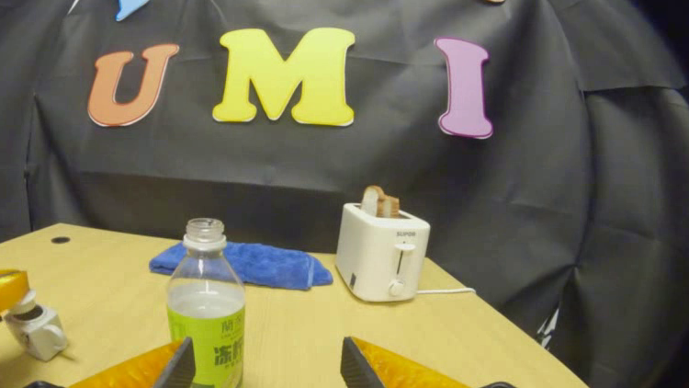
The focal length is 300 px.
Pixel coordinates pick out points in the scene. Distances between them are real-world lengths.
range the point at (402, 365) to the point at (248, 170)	672 millimetres
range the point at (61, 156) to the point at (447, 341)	1233 millimetres
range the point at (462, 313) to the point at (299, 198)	477 millimetres
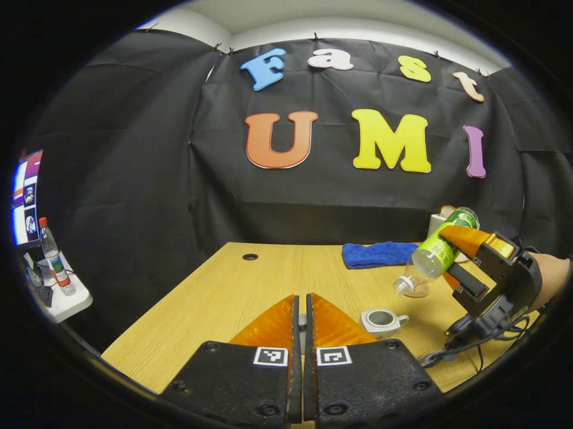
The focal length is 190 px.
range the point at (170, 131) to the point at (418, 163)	1011 millimetres
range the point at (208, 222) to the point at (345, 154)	654 millimetres
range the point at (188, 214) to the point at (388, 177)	832 millimetres
